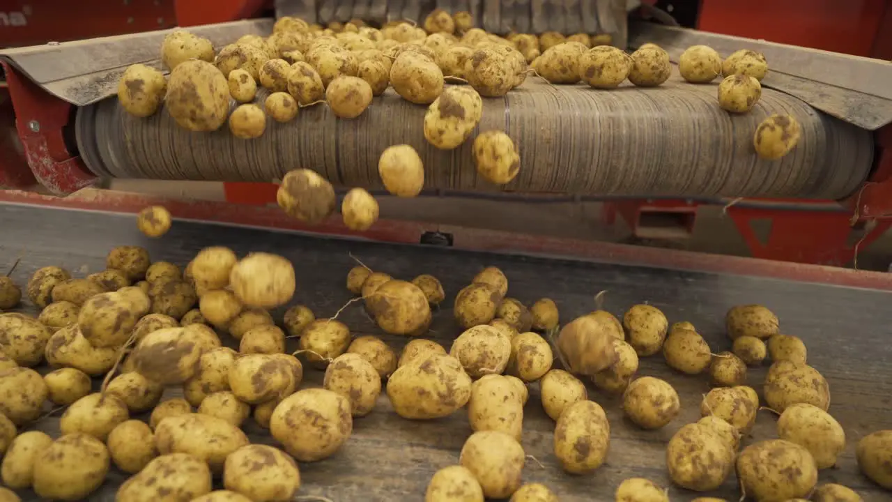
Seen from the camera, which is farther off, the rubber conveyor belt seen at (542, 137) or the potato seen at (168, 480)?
the rubber conveyor belt
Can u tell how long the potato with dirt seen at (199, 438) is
0.081 m
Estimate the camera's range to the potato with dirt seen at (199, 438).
0.572 m
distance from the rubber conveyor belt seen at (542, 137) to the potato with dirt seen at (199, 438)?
0.446 m
